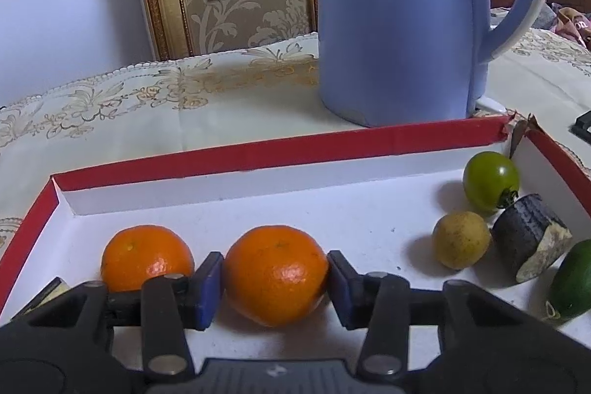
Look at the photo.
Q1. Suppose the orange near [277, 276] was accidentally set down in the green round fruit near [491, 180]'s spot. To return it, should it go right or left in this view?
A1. left

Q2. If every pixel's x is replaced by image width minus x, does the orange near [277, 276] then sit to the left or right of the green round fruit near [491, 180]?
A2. right

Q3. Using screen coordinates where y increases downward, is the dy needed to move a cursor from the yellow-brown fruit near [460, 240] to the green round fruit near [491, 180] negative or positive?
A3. negative

